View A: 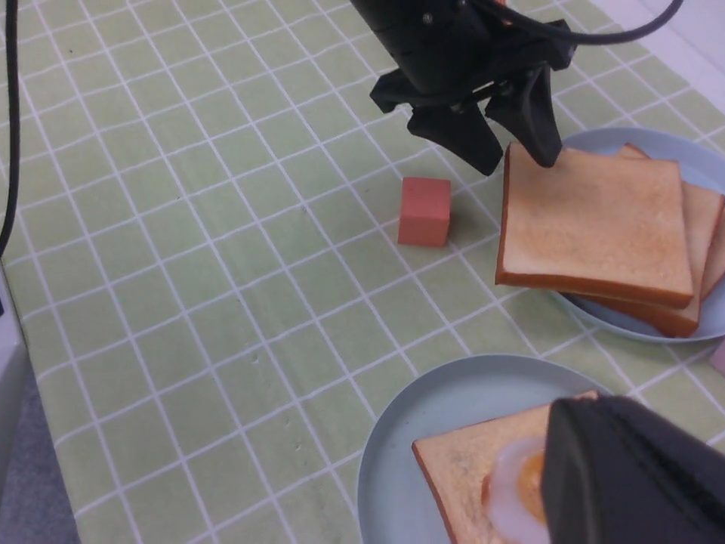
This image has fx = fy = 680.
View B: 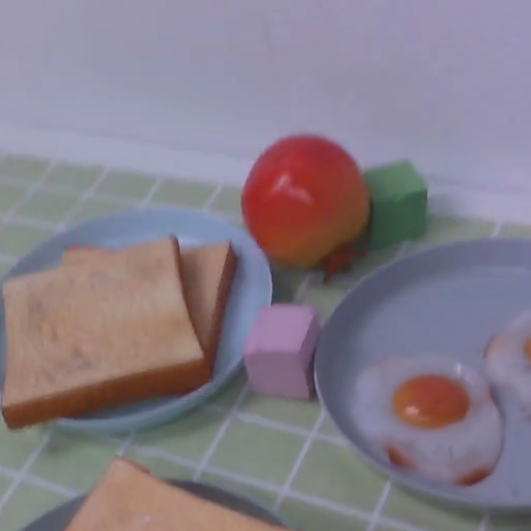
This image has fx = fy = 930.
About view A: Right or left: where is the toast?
Right.
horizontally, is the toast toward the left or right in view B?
Left.
